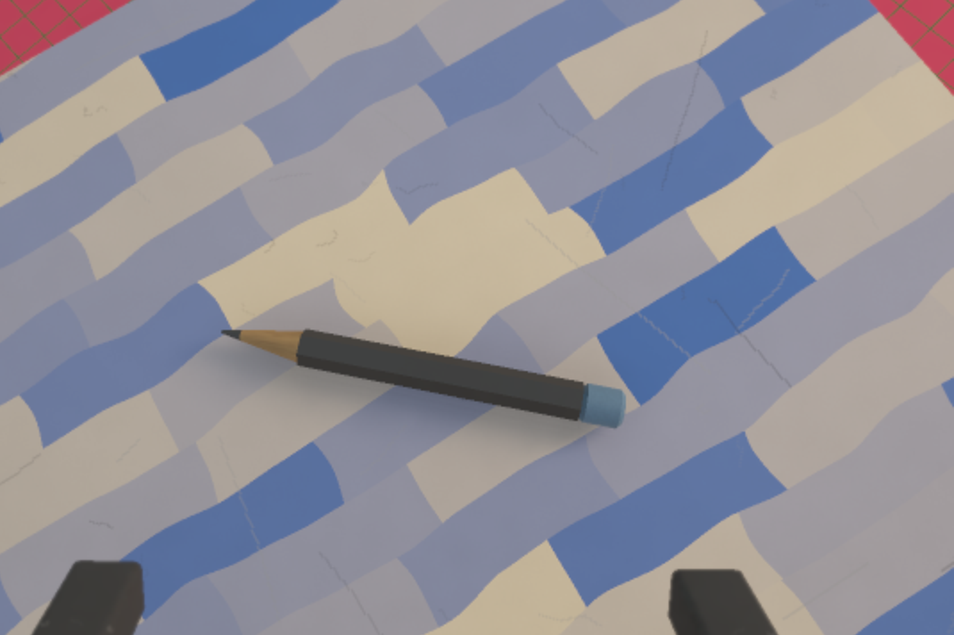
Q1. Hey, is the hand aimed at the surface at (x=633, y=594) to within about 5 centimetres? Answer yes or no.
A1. no

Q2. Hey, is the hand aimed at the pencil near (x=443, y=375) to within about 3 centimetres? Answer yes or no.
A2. yes

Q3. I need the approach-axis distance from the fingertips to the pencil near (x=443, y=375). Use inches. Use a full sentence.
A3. The remaining forward travel before the fingers are even with the pencil near (x=443, y=375) is 3.7 inches.

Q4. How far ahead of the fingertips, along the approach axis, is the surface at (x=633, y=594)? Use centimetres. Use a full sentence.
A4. Along where the gripper points, the separation between its tips and the surface at (x=633, y=594) is 7.5 centimetres.

